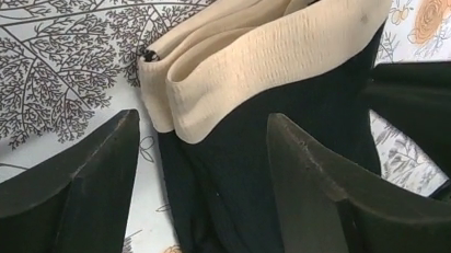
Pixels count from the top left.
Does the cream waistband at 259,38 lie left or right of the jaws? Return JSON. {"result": "right"}
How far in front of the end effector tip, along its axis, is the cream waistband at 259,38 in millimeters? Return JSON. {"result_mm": 30}
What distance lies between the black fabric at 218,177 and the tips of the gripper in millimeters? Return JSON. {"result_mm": 49}
